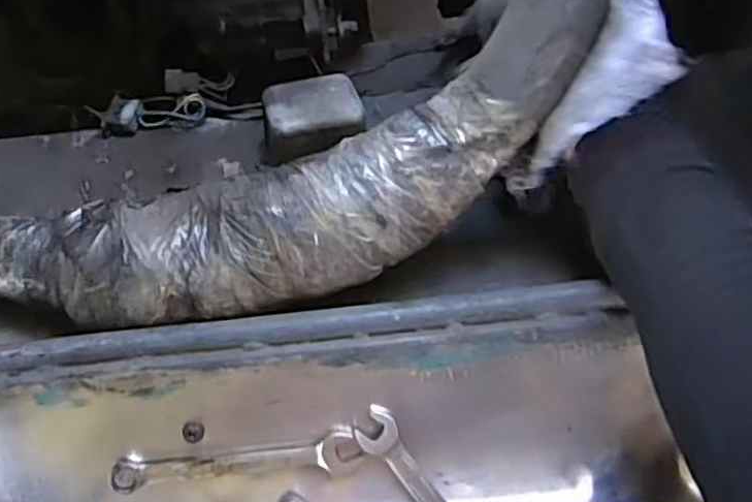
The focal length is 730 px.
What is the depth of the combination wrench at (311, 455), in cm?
42.6
